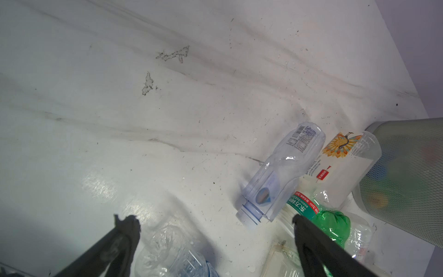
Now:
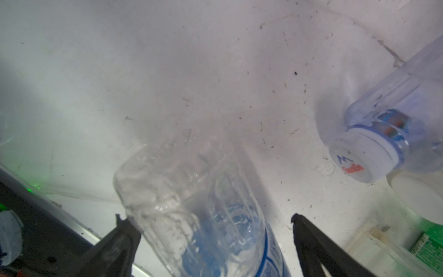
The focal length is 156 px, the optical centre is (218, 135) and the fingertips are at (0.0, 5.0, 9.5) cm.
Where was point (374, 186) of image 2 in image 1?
[269, 222]
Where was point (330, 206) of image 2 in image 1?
[250, 240]
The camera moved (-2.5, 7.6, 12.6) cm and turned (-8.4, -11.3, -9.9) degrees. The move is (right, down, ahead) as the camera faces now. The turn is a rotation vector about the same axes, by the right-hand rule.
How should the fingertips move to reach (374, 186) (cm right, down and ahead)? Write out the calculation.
In image 1: (269, 222)
Lens distortion: small
Corrected for the turn = (269, 222) rotated by (8.4, 11.3, 9.9) degrees = (286, 209)
Disparity in x = 286 - 374 = -88 px
Pixels from centre = 286 - 218 = 68 px
Depth = (focal length * move right - pixels from centre * move ahead) / disparity = (156 * (-2.5) - 68 * 12.6) / (-88) = (-390 - 856.8) / (-88) = -1246.8 / (-88) = 14.2 cm
Right of the camera ~ 14.3 cm
Down from the camera ~ 4.3 cm
Offset = (right, down, depth) - fingertips = (14.3, 4.3, 14.2) - (0.0, 5.0, 9.5) = (14.3, -0.7, 4.7) cm
Between the fingers? no
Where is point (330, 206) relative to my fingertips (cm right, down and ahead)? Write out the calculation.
In image 1: (250, 240)
Lens distortion: small
Corrected for the turn = (250, 240) rotated by (8.4, 11.3, 9.9) degrees = (263, 220)
Disparity in x = 263 - 330 = -67 px
Pixels from centre = 263 - 218 = 45 px
Depth = (focal length * move right - pixels from centre * move ahead) / disparity = (156 * (-2.5) - 45 * 12.6) / (-67) = (-390 - 567) / (-67) = -957 / (-67) = 14.3 cm
Right of the camera ~ 10.3 cm
Down from the camera ~ 6.1 cm
Offset = (right, down, depth) - fingertips = (10.3, 6.1, 14.3) - (0.0, 5.0, 9.5) = (10.3, 1.1, 4.8) cm
Between the fingers? no
